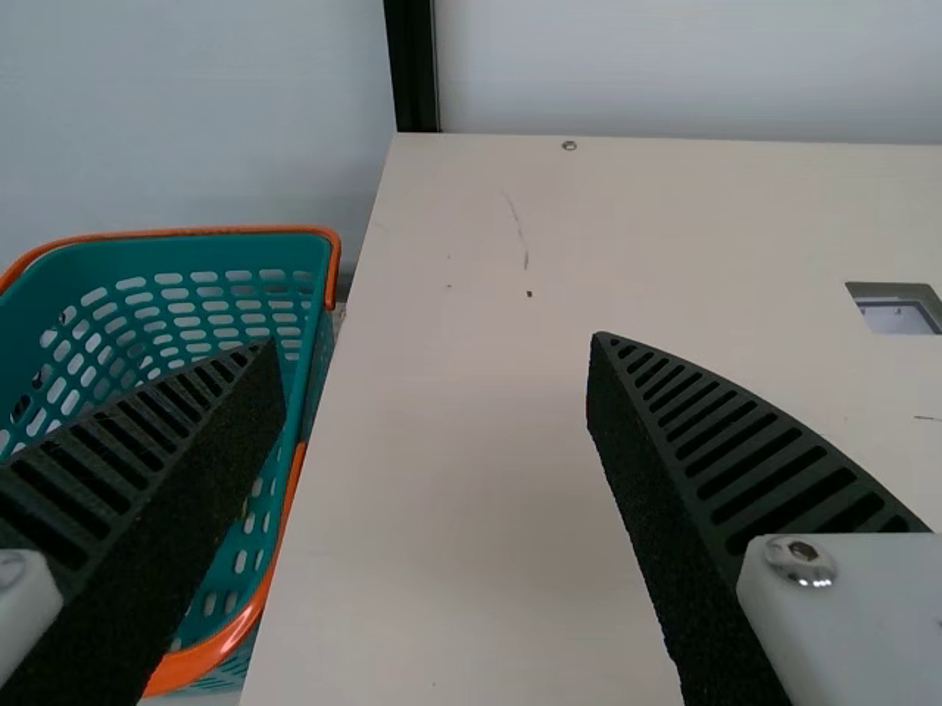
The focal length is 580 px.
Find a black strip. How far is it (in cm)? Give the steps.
Location: (406, 91)
Endpoints: (390, 67), (434, 65)
Span in pixels = sqrt((434 - 390)**2 + (67 - 65)**2) = 44 px
Actual span ~ 3.9 cm
Depth = focal length * actual span / span in pixels = 580 * 3.9 / 44 = 51.4 cm
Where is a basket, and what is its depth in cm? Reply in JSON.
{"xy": [103, 312], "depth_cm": 56.1}
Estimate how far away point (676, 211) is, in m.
0.468
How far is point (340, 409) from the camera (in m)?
0.343
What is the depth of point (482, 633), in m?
0.261
